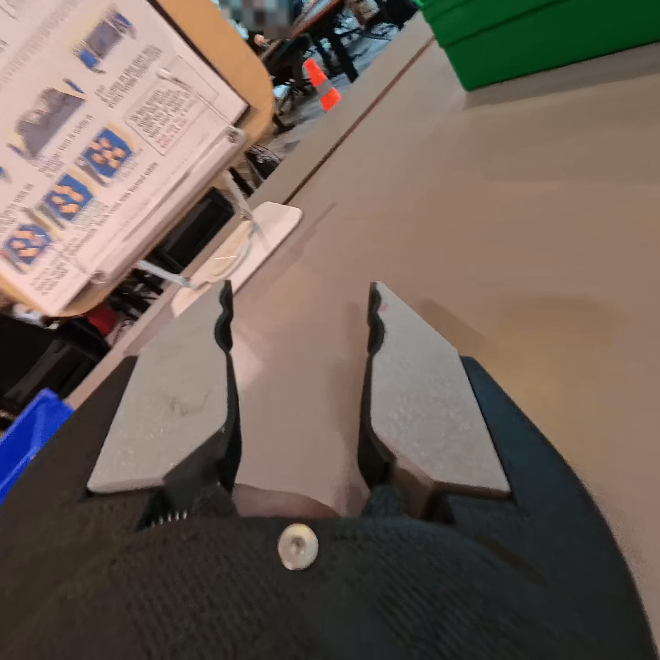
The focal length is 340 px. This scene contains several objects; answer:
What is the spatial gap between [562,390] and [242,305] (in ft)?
1.013

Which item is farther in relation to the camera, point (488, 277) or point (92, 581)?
point (488, 277)

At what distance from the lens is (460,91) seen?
1.203ft

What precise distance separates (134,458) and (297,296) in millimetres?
268

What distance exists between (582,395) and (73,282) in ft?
1.278

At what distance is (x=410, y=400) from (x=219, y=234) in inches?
23.45

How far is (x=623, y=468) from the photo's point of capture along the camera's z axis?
0.134 metres

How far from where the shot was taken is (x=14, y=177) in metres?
0.278

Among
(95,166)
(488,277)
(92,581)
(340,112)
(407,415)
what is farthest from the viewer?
(340,112)

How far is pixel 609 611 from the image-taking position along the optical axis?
0.173ft

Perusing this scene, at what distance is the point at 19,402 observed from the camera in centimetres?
171.7

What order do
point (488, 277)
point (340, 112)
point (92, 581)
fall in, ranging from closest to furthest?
point (92, 581) < point (488, 277) < point (340, 112)

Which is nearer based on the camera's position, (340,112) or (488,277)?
(488,277)

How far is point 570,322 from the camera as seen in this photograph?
0.172 metres

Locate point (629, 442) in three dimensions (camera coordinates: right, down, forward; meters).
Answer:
(0.110, 0.041, 0.137)

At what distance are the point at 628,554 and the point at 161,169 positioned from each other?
0.396 metres

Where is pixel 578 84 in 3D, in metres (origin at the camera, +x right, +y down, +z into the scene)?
(0.187, -0.188, 0.263)

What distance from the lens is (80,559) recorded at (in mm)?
50

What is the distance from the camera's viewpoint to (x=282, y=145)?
3836mm

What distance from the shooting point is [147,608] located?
4.4 centimetres

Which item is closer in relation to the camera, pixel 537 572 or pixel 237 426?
pixel 537 572

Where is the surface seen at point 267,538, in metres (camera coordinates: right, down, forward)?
(-0.010, 0.031, 0.052)

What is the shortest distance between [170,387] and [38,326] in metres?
2.144
